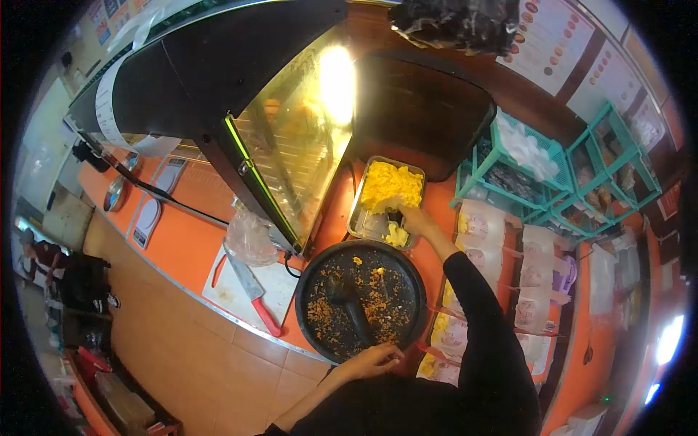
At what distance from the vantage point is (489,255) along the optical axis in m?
0.627

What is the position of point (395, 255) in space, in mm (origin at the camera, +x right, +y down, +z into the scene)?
(119, 84, 624)

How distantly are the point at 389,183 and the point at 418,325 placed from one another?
0.440m

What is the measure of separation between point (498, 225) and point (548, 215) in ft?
0.686

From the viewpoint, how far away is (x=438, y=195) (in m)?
0.789

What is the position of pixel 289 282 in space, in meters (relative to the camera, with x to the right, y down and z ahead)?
(-0.184, 0.166, 0.620)

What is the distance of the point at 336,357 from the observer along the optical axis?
498mm

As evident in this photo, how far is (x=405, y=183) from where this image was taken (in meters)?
0.703

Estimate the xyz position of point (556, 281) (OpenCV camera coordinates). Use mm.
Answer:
(773, 213, 563)

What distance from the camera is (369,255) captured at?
62.9 centimetres

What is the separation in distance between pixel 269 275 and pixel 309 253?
142mm

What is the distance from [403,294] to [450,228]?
28.7 centimetres

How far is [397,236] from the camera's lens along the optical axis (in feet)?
2.208

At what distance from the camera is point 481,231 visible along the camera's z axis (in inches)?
26.16

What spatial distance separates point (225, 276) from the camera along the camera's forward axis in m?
0.618

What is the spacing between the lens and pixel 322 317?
0.562 m
